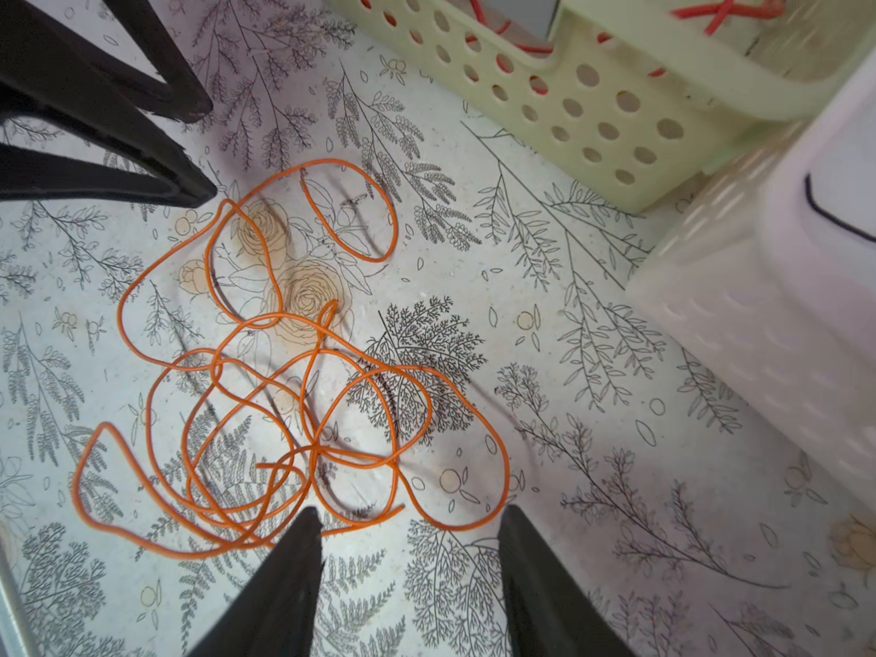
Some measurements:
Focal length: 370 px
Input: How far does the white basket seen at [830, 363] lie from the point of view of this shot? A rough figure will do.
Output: about 92 mm
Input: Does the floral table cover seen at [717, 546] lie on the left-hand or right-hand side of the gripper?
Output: right
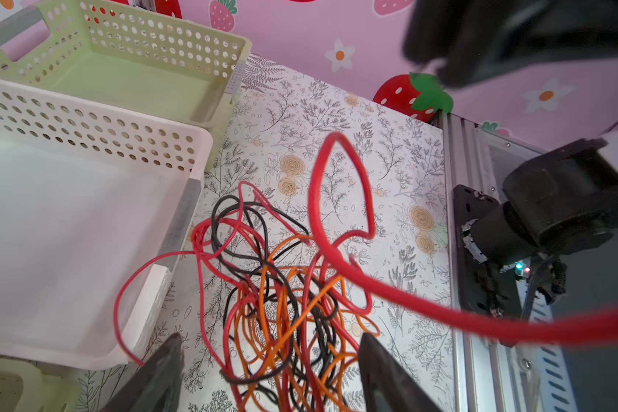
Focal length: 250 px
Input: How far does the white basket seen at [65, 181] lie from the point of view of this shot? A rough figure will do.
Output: about 295 mm
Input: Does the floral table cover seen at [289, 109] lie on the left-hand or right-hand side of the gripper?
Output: right
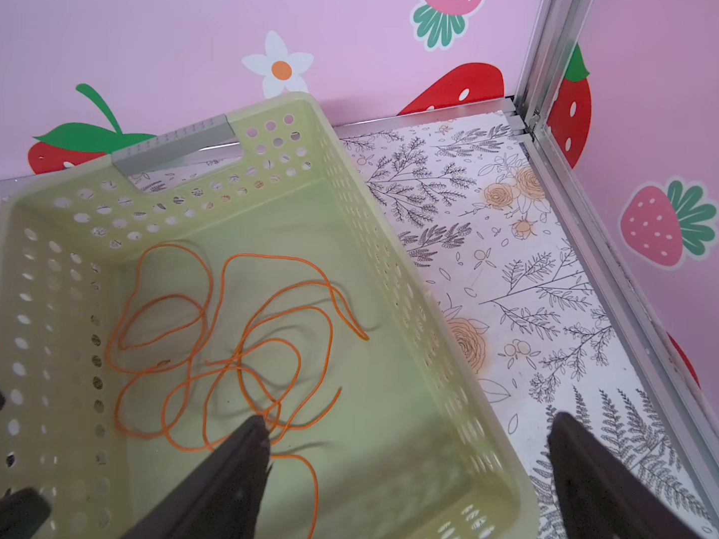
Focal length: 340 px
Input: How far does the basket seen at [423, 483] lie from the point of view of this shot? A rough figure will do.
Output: about 207 mm
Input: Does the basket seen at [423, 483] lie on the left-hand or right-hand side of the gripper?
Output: right
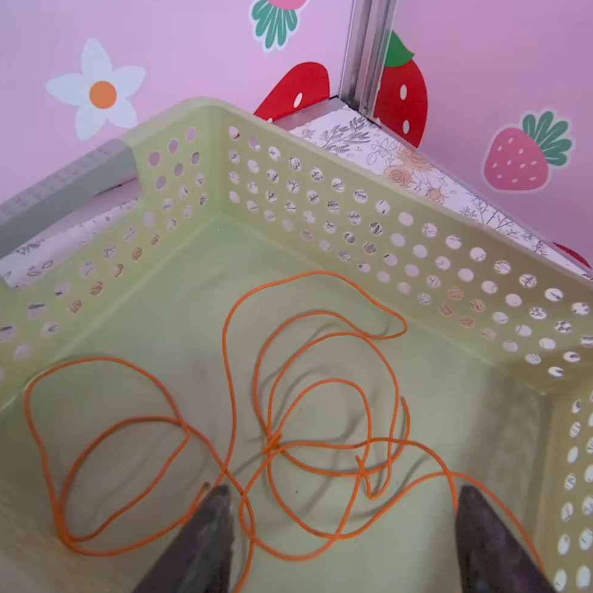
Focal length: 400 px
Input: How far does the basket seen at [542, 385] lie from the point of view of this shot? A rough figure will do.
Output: about 254 mm
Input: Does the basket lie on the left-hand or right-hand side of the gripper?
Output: right
